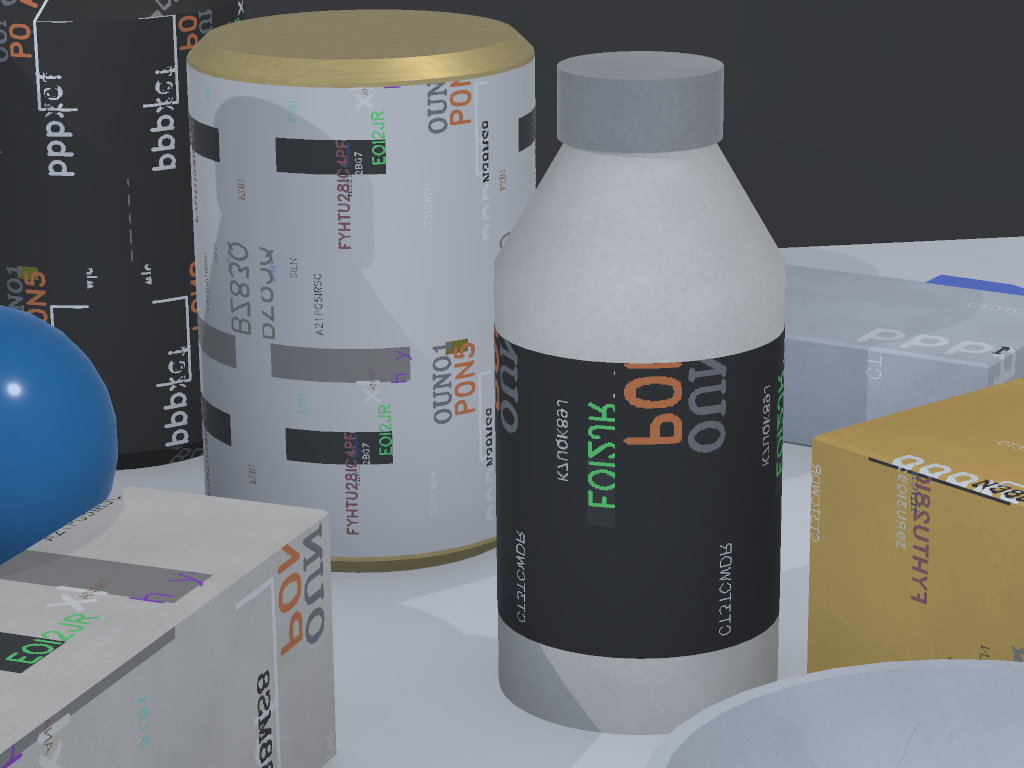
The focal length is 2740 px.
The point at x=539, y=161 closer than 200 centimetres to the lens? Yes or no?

Yes

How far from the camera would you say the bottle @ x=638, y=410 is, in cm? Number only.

48.2

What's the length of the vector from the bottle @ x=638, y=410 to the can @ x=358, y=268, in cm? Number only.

9.8

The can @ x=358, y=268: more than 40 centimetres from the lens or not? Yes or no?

Yes

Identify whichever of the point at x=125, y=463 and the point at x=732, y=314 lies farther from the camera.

point at x=125, y=463

